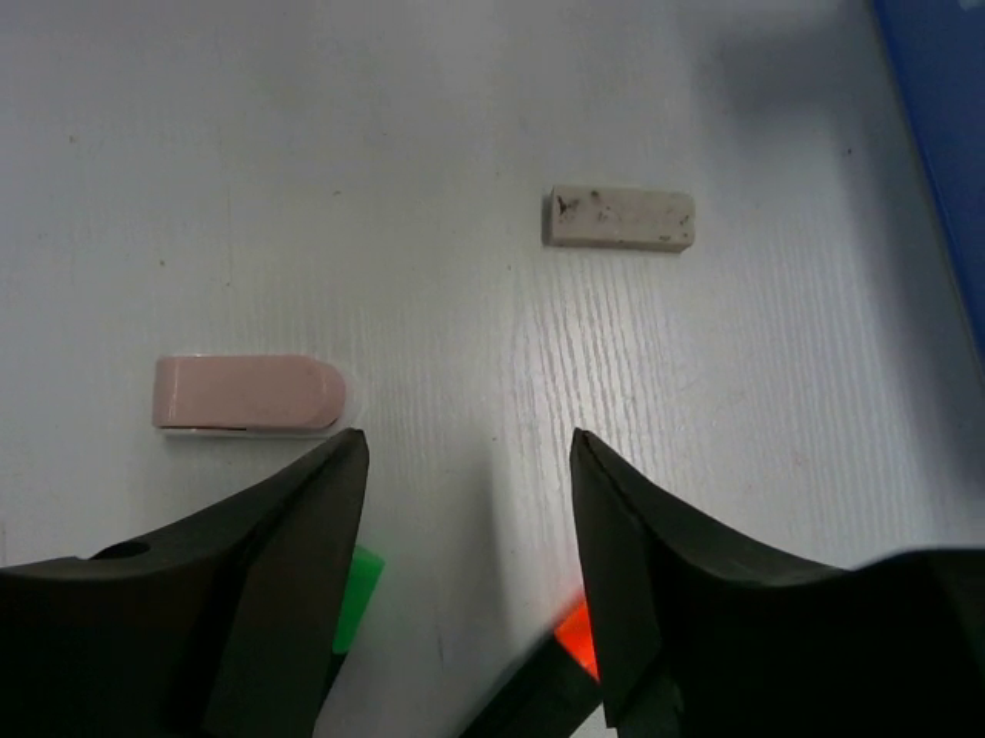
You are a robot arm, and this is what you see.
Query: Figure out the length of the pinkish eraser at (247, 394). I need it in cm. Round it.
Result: Looks like 6cm.
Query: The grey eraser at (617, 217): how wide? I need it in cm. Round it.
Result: Approximately 2cm.
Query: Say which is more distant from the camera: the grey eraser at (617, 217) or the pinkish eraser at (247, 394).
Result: The grey eraser is the farther one.
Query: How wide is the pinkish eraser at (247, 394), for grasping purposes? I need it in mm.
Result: Something like 23mm.
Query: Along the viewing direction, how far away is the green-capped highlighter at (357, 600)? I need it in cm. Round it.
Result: Maybe 20cm.
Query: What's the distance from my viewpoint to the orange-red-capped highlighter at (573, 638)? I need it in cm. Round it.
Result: It's 20cm away.
